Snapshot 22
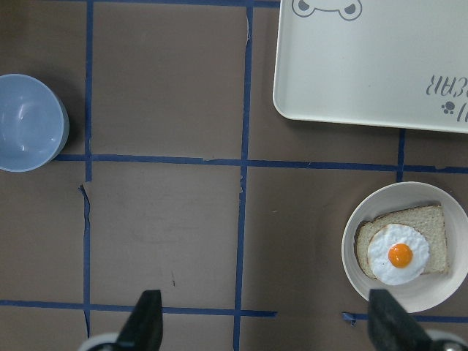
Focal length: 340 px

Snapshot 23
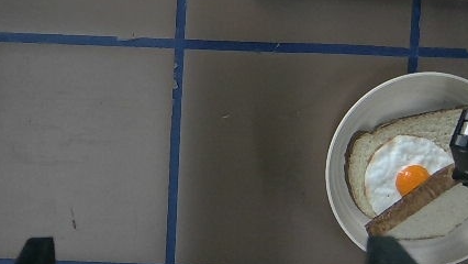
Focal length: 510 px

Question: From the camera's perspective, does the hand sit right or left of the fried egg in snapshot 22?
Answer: Left.

